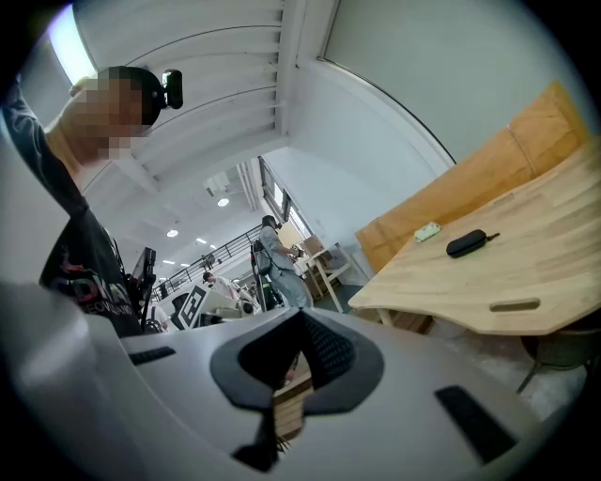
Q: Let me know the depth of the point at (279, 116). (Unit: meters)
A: 1.528 meters
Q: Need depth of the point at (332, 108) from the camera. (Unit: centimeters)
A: 99.1 centimeters
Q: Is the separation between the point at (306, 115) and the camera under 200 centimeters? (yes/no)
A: yes
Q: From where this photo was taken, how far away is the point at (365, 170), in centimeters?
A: 110.6 centimeters
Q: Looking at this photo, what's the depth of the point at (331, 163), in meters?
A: 1.420 meters
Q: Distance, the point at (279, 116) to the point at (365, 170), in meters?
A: 1.389 meters
